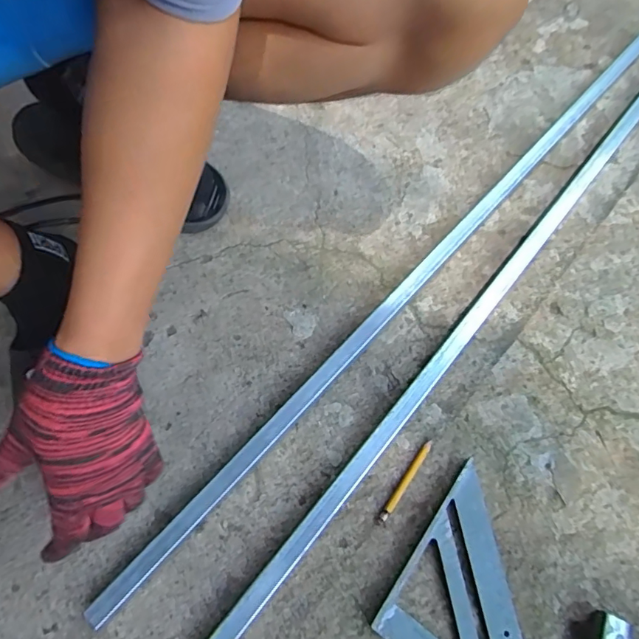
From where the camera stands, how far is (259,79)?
0.359m

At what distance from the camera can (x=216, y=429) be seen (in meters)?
0.503

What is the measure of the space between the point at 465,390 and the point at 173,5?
0.433 m

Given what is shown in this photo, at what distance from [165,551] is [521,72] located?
788 mm

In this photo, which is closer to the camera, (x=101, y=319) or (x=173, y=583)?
(x=101, y=319)

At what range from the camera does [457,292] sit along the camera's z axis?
57.0 cm

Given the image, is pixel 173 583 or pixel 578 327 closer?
pixel 173 583

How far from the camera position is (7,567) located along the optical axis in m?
0.445

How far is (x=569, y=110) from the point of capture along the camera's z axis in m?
0.667

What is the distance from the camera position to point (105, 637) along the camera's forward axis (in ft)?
1.376

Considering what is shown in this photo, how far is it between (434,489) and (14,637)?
0.414 meters

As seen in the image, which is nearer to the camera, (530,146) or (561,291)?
(561,291)

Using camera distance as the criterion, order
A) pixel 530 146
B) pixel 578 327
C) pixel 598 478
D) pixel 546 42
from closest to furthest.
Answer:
pixel 598 478 → pixel 578 327 → pixel 530 146 → pixel 546 42

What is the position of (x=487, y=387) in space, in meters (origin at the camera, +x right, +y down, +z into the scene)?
(0.183, 0.075, 0.519)

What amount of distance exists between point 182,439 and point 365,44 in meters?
0.400

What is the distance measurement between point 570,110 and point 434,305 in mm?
359

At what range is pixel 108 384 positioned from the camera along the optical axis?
1.117ft

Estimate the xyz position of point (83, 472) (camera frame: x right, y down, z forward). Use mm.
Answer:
(-168, 109, 331)

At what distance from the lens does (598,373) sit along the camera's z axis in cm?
52.2

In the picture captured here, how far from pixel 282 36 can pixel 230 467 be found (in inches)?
14.77

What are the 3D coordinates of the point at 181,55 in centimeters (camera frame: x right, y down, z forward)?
(-7.7, -14.7, 26.3)

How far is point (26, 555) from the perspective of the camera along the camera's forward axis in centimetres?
44.9

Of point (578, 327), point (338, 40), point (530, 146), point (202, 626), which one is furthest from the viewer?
point (530, 146)
